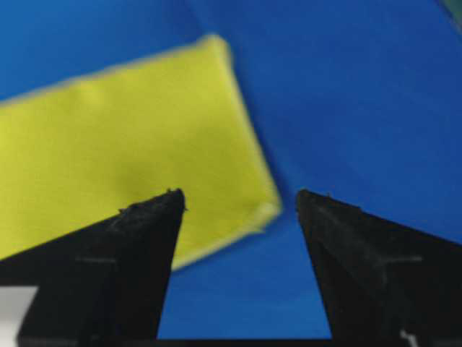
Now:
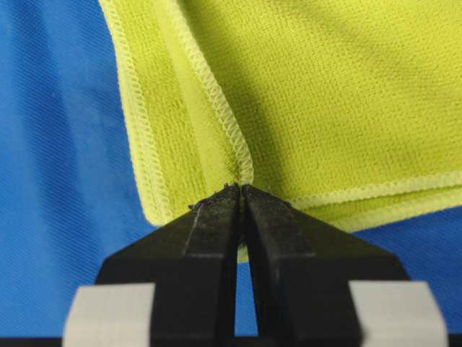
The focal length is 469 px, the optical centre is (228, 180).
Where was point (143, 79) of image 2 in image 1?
out of view
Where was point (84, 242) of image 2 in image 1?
out of view
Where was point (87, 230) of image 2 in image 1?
out of view
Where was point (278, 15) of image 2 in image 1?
out of view
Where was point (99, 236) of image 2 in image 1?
out of view
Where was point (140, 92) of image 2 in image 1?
out of view
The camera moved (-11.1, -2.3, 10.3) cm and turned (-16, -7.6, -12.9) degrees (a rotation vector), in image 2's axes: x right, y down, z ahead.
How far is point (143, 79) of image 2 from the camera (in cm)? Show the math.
Same point in image 1: out of view, so can't triangulate
Depth by eye ≈ 18.2 cm
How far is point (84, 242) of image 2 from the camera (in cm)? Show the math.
Same point in image 1: out of view, so can't triangulate
Depth by eye ≈ 20.8 cm
